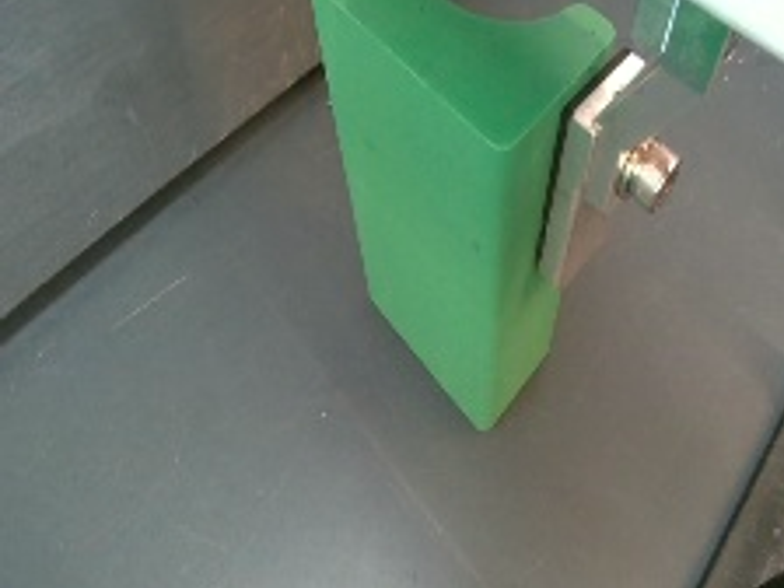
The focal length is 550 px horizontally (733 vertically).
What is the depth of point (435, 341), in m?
0.18
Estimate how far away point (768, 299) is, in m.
0.20
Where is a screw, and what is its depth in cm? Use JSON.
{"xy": [649, 173], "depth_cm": 11.0}
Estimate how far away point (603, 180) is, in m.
0.11
